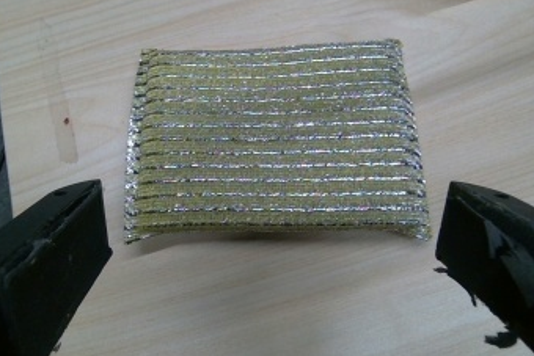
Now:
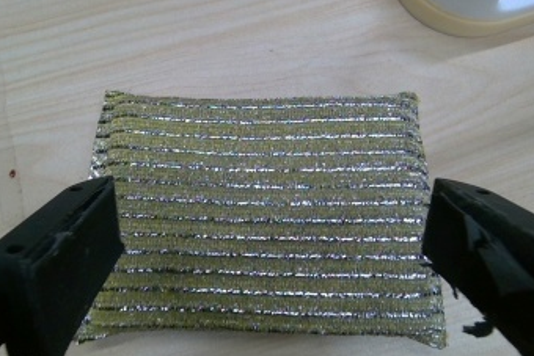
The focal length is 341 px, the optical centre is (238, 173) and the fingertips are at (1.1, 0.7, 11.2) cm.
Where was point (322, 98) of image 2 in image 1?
[320, 43]
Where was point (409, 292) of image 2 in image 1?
[396, 190]
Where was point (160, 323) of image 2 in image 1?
[193, 222]
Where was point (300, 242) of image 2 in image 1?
[305, 154]
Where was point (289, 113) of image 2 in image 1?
[293, 56]
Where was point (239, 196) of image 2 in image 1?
[254, 121]
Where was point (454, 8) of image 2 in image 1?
out of view
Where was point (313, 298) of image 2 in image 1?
[317, 197]
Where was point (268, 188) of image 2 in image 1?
[277, 114]
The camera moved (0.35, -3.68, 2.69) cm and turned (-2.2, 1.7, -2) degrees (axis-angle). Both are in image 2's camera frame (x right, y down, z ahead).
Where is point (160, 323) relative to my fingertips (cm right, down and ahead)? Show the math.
In image 1: (193, 222)
Lens distortion: small
Corrected for the turn = (193, 222) rotated by (2.2, -1.7, 2) degrees = (181, 207)
Shift in y = 207 - 323 = -116 px
Pixels from centre = 207 - 173 = 34 px
Depth = (focal length * move down - pixels from centre * move ahead) / shift = (341 * (-3.68) - 34 * 2.69) / (-116) = (-1254.88 - 91.46) / (-116) = -1346.34 / (-116) = 11.6 cm
Right of the camera = (x - centre x) * depth / focal length = (160 - 238) * 11.6 / 341 = -2.7 cm
Down from the camera = (y - centre y) * depth / focal length = (323 - 173) * 11.6 / 341 = 5.1 cm
From the fingertips = (right, down, depth) - fingertips = (-2.7, 5.1, 11.6) - (1.1, 0.7, 11.2) = (-3.8, 4.4, 0.4) cm
If I closed now, would that point be between the fingertips? no
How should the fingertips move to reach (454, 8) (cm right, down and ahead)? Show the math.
In image 1: out of view, so can't triangulate
Depth by eye: about 13.9 cm
Right of the camera = (x - centre x) * depth / focal length = (454 - 238) * 13.9 / 341 = 8.8 cm
Down from the camera = (y - centre y) * depth / focal length = (8 - 173) * 13.9 / 341 = -6.7 cm
From the fingertips = (right, down, depth) - fingertips = (8.8, -6.7, 13.9) - (1.1, 0.7, 11.2) = (7.7, -7.4, 2.7) cm
If I closed now, would that point be between the fingertips? no
